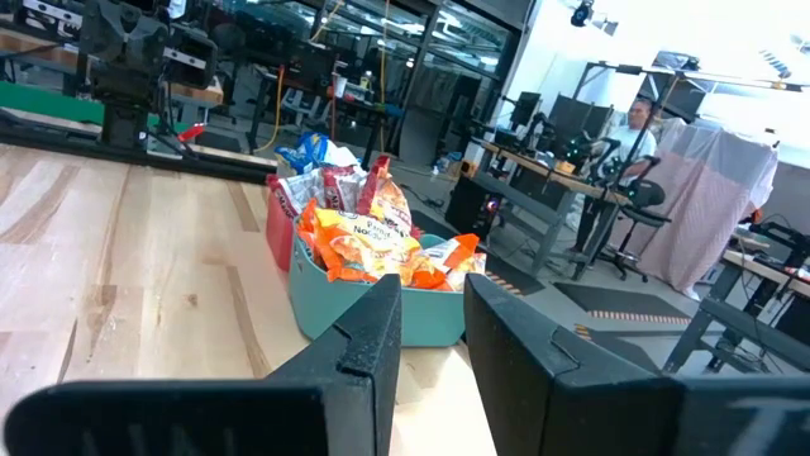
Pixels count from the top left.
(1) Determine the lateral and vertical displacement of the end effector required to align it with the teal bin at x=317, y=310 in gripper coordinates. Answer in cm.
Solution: It's 8.6 cm left and 14.0 cm down.
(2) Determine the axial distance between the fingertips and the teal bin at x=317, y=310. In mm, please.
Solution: 220 mm in the pointing direction.
